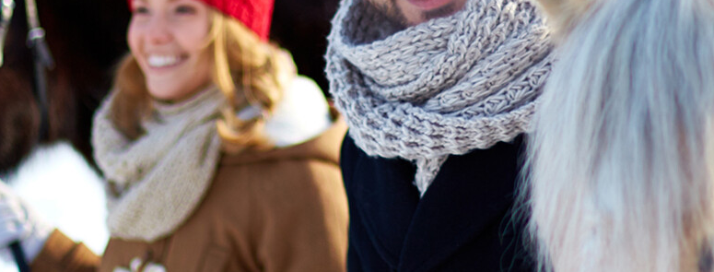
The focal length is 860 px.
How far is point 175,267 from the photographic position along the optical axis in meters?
2.02

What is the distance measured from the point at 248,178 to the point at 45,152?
145cm

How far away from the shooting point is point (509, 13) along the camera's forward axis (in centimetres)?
137

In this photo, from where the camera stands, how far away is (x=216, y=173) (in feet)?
6.69

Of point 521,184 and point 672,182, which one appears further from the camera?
point 521,184

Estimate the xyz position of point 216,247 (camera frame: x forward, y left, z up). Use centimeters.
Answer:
(198, 32, -26)

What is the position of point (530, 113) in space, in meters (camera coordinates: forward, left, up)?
(1.32, -0.27, 0.03)

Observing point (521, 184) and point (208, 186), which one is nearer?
point (521, 184)

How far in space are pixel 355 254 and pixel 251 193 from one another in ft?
1.21

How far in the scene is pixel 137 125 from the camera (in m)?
2.38

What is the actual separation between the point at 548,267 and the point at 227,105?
1175 mm

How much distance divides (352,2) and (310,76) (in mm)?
1167

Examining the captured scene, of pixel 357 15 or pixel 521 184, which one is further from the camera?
pixel 357 15

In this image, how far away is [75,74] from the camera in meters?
2.97

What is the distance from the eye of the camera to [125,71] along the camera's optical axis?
2438 mm

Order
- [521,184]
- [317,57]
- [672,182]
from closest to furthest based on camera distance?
[672,182] → [521,184] → [317,57]

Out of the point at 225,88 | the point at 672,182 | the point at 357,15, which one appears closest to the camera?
the point at 672,182

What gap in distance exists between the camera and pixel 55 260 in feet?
8.18

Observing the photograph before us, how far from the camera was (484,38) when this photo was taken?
4.48 ft

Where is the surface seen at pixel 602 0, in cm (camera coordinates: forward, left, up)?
(107, -31, 17)

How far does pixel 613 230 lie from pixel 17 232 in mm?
1991

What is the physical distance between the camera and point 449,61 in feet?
4.58

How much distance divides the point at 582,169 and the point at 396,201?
2.07 ft
